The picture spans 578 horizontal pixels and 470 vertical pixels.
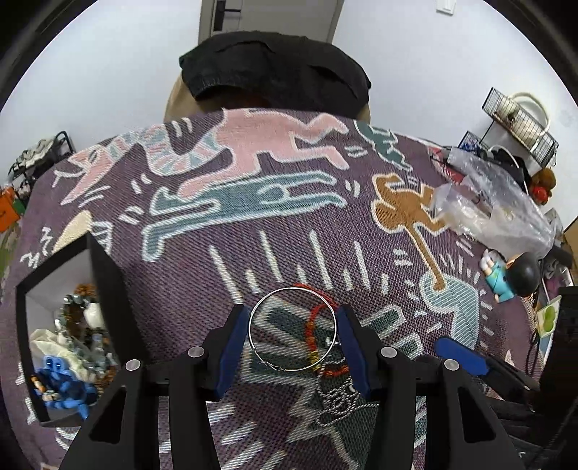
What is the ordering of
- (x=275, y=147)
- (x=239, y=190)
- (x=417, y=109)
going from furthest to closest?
(x=417, y=109), (x=275, y=147), (x=239, y=190)

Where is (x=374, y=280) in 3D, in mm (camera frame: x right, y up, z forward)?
(79, -28, 200)

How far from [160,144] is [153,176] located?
0.062 meters

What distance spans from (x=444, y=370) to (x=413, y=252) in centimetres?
19.3

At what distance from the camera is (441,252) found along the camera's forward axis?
0.790 feet

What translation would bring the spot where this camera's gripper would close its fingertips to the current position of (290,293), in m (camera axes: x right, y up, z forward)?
(0.000, 0.000, 0.049)

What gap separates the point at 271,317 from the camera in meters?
0.166

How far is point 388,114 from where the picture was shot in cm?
89.6

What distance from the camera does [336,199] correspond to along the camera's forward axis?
0.249 meters

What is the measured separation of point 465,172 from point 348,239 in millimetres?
278

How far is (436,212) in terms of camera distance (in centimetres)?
26.3

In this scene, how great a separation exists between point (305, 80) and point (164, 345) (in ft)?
1.792

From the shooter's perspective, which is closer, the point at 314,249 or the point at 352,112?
the point at 314,249

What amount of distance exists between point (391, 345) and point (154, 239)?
237 millimetres

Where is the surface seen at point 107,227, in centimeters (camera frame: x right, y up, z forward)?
(-19.7, 2.6, 17.8)

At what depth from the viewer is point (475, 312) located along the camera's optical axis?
200mm

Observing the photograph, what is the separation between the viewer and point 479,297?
21.4 cm

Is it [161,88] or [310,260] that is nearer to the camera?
[310,260]

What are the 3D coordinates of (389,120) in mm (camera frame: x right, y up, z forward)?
(499, 661, 906)

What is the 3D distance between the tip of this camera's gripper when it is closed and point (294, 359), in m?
0.049

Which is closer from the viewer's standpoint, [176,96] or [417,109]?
[176,96]

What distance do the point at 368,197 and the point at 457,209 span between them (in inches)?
5.78

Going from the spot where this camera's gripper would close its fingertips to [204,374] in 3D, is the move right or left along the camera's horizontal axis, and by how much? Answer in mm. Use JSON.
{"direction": "left", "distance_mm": 31}

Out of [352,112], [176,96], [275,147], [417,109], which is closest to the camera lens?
[275,147]

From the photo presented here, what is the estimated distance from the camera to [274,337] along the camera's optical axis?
158 mm

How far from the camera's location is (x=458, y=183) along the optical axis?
0.282m

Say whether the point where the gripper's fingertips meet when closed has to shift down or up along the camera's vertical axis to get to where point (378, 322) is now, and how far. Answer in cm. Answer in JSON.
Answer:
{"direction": "down", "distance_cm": 2.7}
